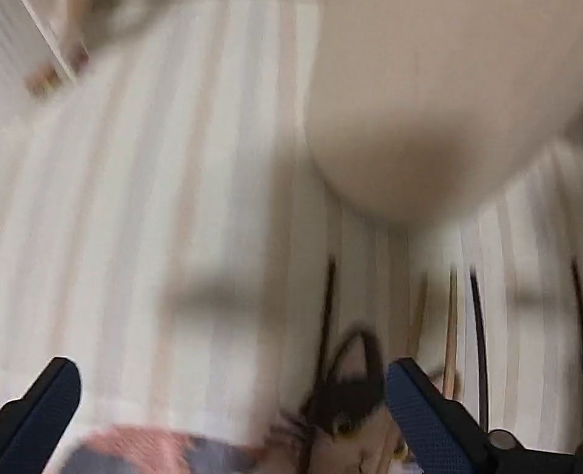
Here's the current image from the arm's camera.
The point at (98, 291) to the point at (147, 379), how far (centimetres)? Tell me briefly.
approx 6.8 cm
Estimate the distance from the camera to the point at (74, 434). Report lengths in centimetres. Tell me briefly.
Roughly 19.0 cm.
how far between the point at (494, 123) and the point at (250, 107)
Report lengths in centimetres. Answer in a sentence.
I'd say 18.6 cm.
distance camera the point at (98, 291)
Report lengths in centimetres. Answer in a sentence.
It's about 22.4 cm away.
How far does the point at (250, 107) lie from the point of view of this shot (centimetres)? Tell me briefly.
Around 28.0 cm.
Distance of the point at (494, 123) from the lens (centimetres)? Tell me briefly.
Somewhere near 15.4 cm.
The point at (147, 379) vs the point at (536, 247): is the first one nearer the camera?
yes
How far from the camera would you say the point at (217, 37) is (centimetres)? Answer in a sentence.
It's roughly 30.5 cm from the lens.
